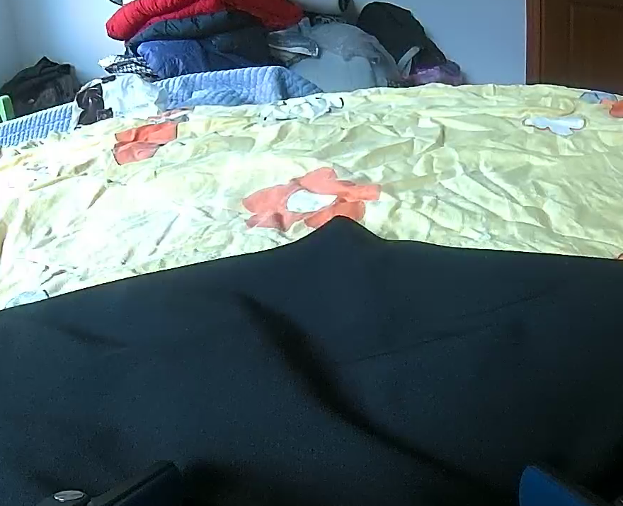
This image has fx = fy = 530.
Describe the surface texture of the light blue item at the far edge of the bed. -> It has a quilted, bumpy texture.
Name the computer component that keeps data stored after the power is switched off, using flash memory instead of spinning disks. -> A solid-state drive (SSD)
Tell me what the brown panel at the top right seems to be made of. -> It seems to be made of wood.
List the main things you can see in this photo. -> There is a bed with a yellow flowered cover, a large piece of black material in front, a pile of folded clothes or bedding, some bags, and part of a brown wooden door or panel.
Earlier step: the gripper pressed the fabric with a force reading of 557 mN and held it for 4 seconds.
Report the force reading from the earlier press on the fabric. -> The force reading was 557 mN.
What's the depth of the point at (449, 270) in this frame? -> 20.3cm
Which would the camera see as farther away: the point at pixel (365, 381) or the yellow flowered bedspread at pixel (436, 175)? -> the yellow flowered bedspread
